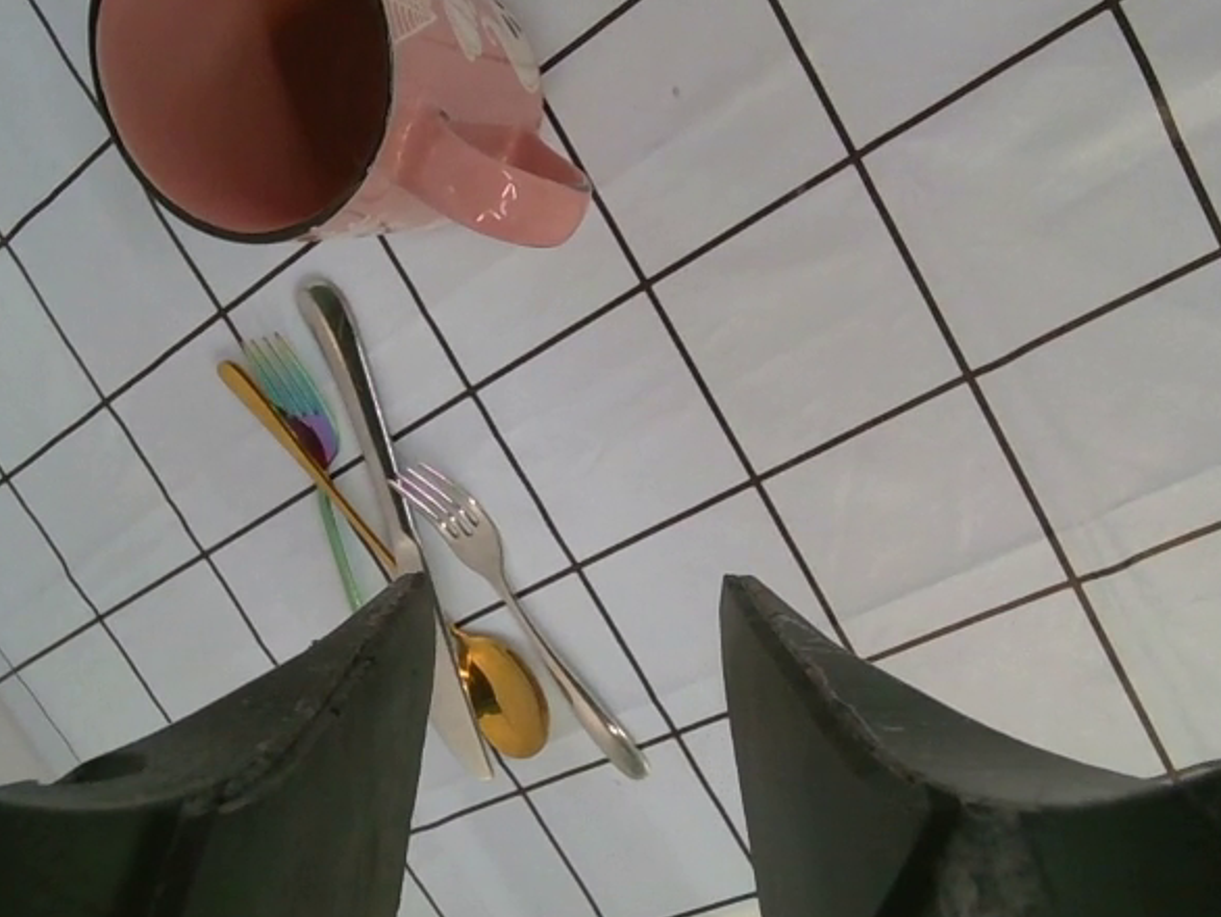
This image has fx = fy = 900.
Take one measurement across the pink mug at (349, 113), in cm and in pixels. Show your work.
Physical span ≈ 13.1 cm
Edge pixels: (105, 113), (540, 113)
Span in the image = 540 - 105 = 435 px
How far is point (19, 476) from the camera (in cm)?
44.0
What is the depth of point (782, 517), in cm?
33.6
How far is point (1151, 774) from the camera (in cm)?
32.5
